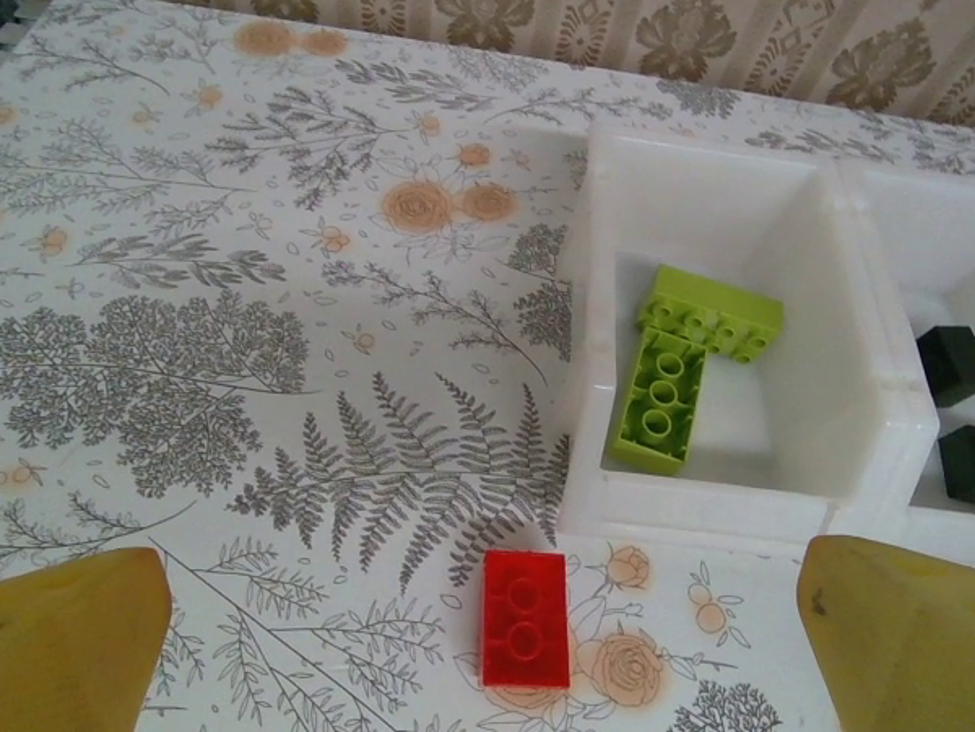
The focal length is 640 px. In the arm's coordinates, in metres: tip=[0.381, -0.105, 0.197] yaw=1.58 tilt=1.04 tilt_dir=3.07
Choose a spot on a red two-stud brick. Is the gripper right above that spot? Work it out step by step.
Red two-stud brick: pixel (524, 641)
Going straight down, the gripper lands at: (424, 685)
Error right in the image ≈ 0.035 m
Error up in the image ≈ 0.013 m
Image right, in the arm's axes = (cos(yaw), sin(yaw)) = (cos(1.58), sin(1.58)) = (-0.009, 1.000)
Image up, in the arm's axes = (-sin(yaw), cos(yaw)) = (-1.000, -0.009)
Move = error right × image right + error up × image up = 0.035 × (-0.009, 1.000) + 0.013 × (-1.000, -0.009) = (-0.013, 0.035) m
New position = tip + move = (0.381, -0.105) + (-0.013, 0.035) = (0.368, -0.070) m
Length of the move = √((-0.013)² + 0.035²) = 0.037 m
Lined up (within 0.02 m)? 0.037 ≥ 0.02, so no
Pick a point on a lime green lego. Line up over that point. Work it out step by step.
Lime green lego: pixel (733, 321)
Going straight down, the gripper lands at: (424, 685)
Error right in the image ≈ 0.142 m
Error up in the image ≈ 0.153 m
Image right, in the arm's axes = (cos(yaw), sin(yaw)) = (cos(1.58), sin(1.58)) = (-0.009, 1.000)
Image up, in the arm's axes = (-sin(yaw), cos(yaw)) = (-1.000, -0.009)
Move = error right × image right + error up × image up = 0.142 × (-0.009, 1.000) + 0.153 × (-1.000, -0.009) = (-0.154, 0.141) m
New position = tip + move = (0.381, -0.105) + (-0.154, 0.141) = (0.227, 0.036) m
Length of the move = √((-0.154)² + 0.141²) = 0.209 m
Already lined up (within 0.02 m)? 0.209 ≥ 0.02, so no
